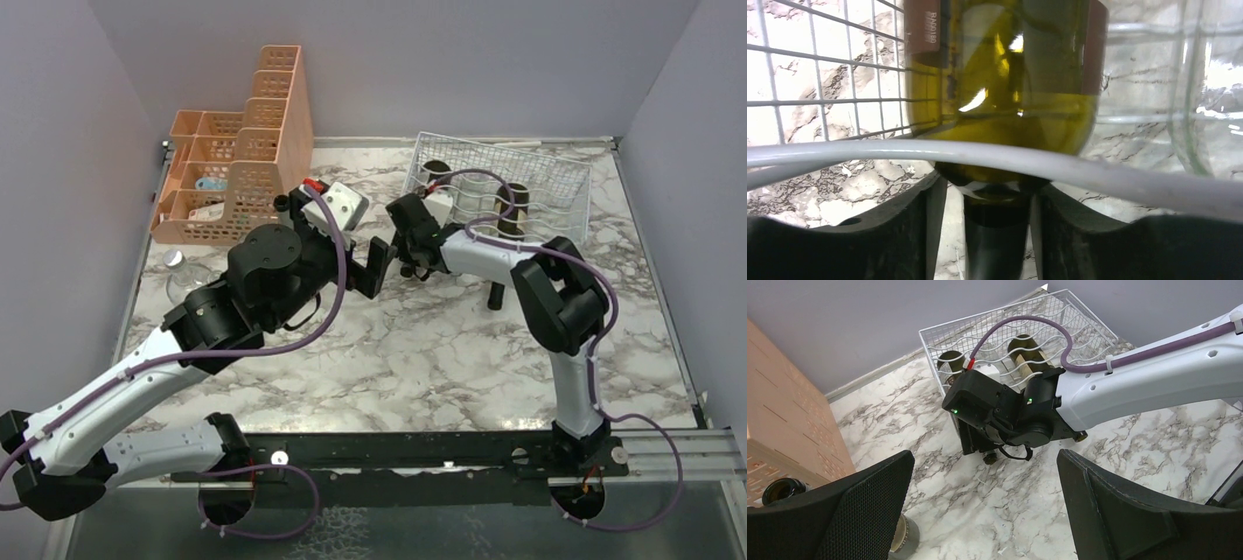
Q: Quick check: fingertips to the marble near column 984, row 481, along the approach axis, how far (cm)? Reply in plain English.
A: Something like 15.7 centimetres.
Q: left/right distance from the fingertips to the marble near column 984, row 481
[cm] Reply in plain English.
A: 1.8 centimetres left, more or less.
